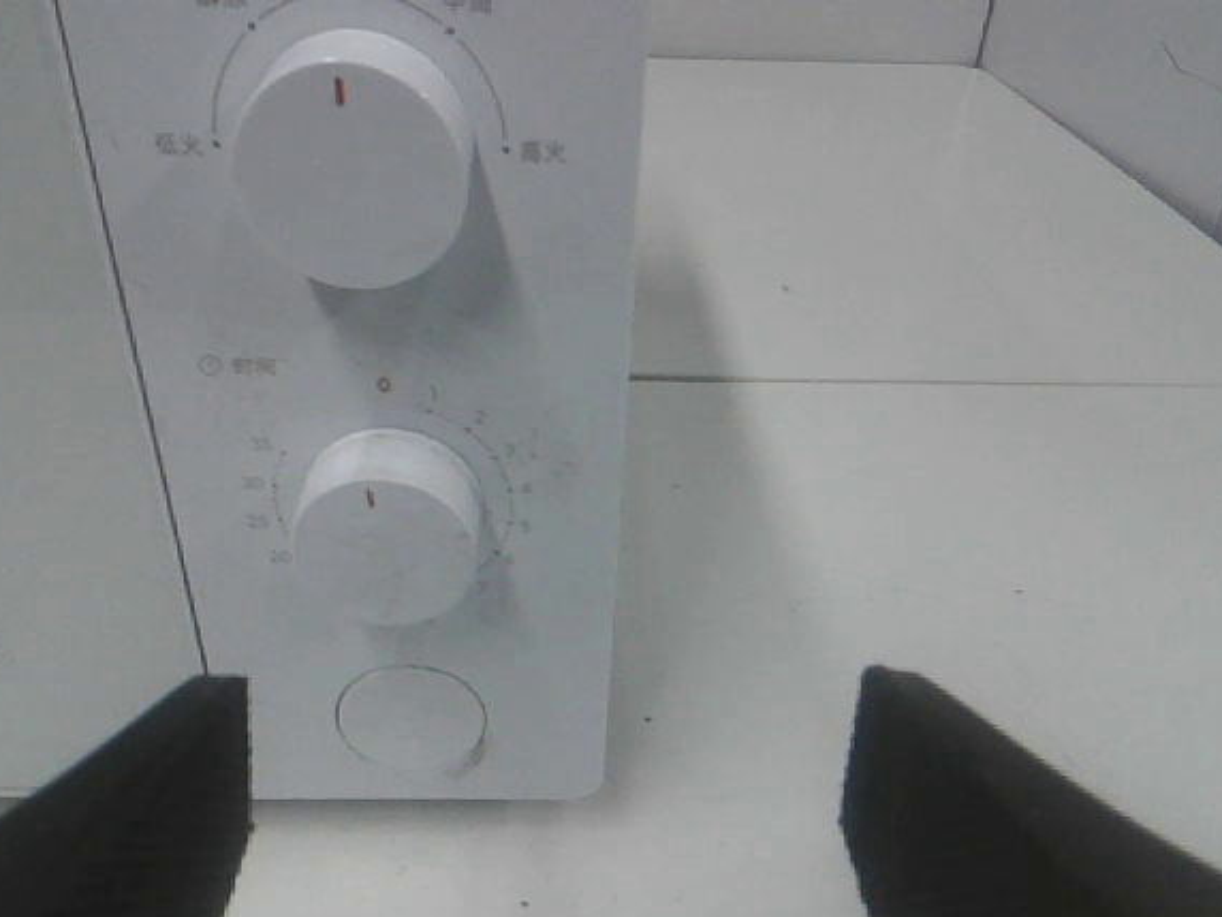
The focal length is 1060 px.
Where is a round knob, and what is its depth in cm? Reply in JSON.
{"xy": [351, 144], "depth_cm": 16.4}
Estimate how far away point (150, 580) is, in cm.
23.3
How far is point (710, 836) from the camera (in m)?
0.29
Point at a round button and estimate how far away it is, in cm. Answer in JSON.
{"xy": [409, 717], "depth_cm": 25.5}
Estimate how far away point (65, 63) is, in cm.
17.4
